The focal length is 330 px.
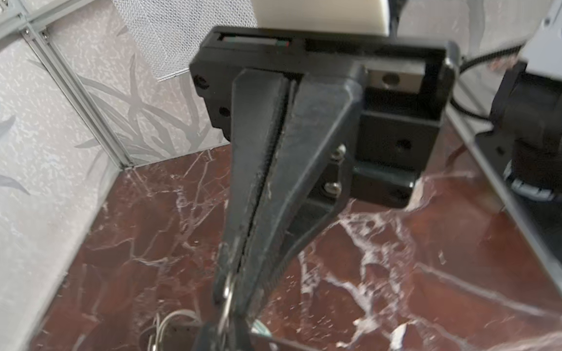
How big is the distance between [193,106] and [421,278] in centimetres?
56.2

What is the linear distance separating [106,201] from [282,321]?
0.504 meters

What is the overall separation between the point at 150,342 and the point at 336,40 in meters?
0.457

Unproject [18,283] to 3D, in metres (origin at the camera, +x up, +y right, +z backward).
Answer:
(-0.182, -0.471, -0.526)

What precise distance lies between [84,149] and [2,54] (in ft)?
0.825

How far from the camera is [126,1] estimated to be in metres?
0.506

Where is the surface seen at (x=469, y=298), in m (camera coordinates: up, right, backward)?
(-0.118, 0.192, -0.393)

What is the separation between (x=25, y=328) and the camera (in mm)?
515

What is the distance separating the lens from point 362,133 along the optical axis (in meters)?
0.143

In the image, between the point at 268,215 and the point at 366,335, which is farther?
the point at 366,335

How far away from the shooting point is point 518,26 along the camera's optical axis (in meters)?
0.657

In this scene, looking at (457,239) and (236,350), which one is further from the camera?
(457,239)

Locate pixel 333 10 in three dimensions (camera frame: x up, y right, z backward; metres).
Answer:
(0.058, 0.019, -0.124)

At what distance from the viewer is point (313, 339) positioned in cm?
39.9

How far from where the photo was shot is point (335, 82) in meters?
0.118

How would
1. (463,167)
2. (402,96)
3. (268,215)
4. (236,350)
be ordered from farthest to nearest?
(463,167), (402,96), (268,215), (236,350)

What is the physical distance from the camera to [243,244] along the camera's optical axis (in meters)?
0.107

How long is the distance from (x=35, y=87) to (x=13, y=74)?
5.0cm

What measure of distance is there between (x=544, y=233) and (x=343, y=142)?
0.396 m

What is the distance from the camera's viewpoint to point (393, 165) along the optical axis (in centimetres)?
15.0

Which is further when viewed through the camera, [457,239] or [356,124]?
[457,239]

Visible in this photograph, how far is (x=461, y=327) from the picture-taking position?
37.6cm

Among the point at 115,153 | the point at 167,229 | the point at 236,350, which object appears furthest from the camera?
the point at 115,153
